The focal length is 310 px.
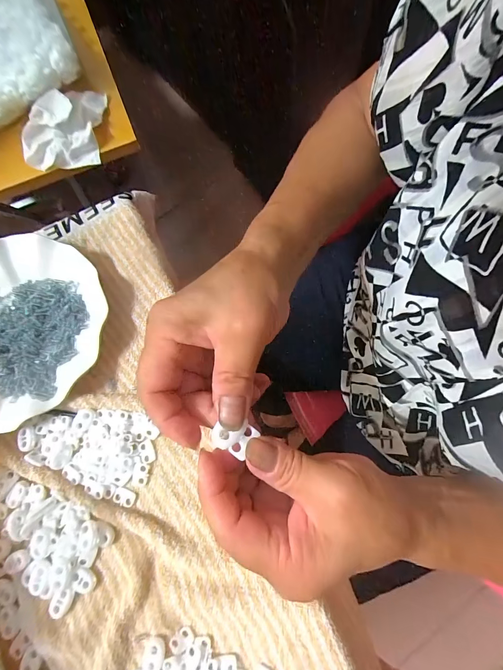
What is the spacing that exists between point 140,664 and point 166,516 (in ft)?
0.329

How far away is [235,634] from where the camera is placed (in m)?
0.235

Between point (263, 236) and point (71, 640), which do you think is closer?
point (263, 236)

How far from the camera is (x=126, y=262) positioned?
328mm

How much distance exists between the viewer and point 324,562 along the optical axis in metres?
0.145

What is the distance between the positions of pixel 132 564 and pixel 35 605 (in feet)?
0.276

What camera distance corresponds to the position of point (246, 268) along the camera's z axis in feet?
0.538

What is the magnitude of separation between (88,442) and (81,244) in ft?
0.682

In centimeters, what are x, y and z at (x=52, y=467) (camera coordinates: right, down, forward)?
(-17.3, 11.6, 27.0)

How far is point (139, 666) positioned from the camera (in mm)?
233

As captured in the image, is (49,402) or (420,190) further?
(49,402)

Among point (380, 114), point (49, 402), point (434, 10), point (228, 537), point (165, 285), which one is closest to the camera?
point (228, 537)

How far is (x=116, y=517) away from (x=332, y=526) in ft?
0.632

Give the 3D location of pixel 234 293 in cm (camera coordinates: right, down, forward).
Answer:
(-0.9, -2.1, 15.7)

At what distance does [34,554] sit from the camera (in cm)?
25.2

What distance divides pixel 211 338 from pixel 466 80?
19.0 centimetres

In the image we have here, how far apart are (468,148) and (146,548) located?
347 mm

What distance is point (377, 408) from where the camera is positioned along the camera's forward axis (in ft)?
1.055

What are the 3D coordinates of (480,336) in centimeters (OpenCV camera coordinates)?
(12.2, 0.1, 16.5)

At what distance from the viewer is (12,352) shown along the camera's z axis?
29.6 centimetres

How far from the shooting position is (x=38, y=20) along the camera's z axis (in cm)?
37.6

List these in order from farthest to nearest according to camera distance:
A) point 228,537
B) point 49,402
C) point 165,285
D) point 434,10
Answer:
point 165,285, point 49,402, point 434,10, point 228,537

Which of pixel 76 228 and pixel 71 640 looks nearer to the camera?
pixel 71 640
